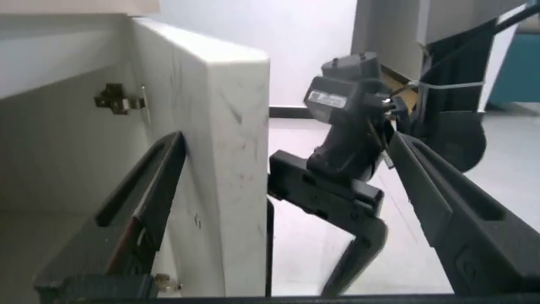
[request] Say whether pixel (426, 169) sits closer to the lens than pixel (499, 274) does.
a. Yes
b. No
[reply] b
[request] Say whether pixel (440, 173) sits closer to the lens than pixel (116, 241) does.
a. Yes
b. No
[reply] b
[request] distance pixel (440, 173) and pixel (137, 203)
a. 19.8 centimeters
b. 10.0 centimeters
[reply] b
